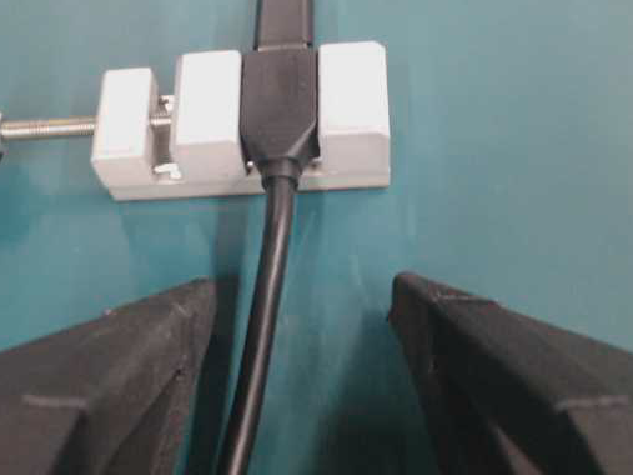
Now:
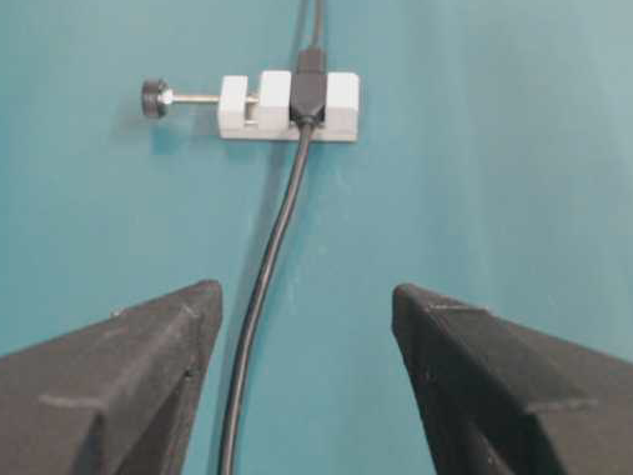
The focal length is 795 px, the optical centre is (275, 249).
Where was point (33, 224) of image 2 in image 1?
out of view
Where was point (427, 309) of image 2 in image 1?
on the gripper
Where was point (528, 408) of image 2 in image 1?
on the gripper
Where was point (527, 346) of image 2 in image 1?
on the gripper
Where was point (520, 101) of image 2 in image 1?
out of view
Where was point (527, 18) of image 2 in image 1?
out of view
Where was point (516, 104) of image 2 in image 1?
out of view
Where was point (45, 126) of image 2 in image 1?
out of view
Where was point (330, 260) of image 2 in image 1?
out of view
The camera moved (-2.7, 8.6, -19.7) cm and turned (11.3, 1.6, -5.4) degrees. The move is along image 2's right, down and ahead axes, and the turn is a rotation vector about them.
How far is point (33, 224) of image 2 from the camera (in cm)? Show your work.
Match in image 1: out of view, so can't triangulate
Depth by eye: about 32.7 cm
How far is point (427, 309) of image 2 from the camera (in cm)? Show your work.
Match in image 1: it moves with the camera, so can't triangulate
Depth by eye: about 12.6 cm
